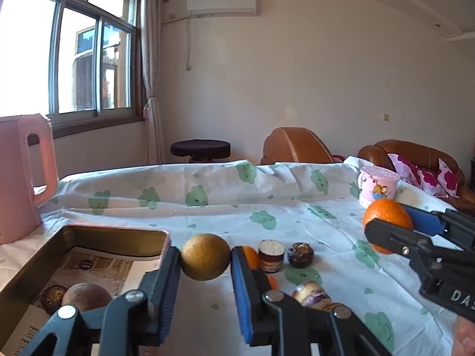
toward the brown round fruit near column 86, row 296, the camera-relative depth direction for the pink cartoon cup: closer
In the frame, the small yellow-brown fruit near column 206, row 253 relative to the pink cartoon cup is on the left.
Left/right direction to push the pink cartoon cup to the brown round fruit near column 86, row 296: left.
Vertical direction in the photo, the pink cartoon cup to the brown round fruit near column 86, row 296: down.
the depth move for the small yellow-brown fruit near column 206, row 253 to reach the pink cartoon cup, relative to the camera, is farther
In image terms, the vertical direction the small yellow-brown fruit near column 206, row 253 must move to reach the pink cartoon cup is up.
